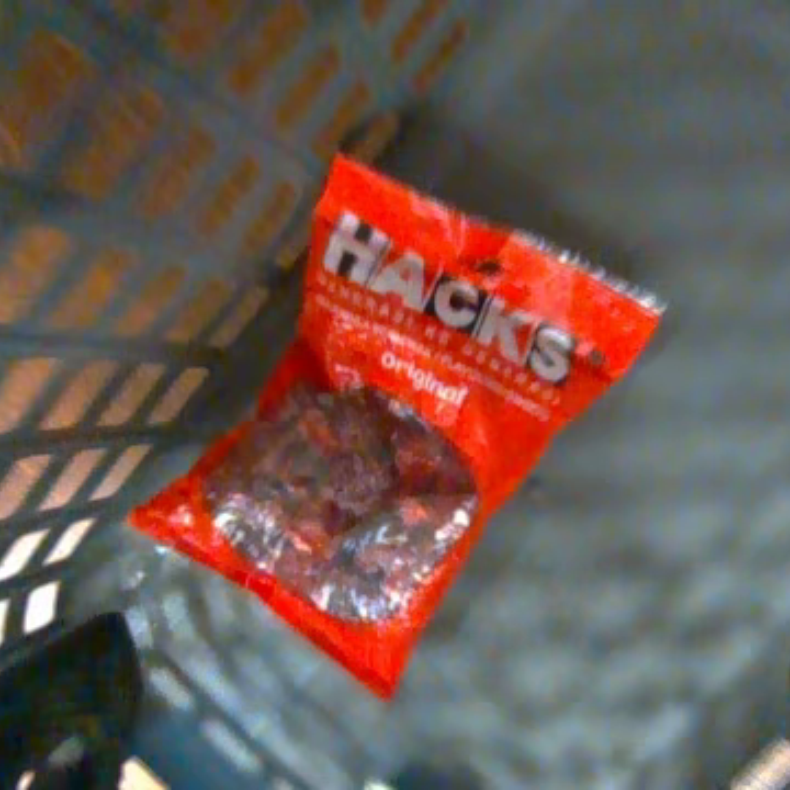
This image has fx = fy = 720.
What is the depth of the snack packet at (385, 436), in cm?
24.1
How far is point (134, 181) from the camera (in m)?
0.19
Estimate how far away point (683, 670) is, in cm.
25.6
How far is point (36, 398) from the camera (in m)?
0.22
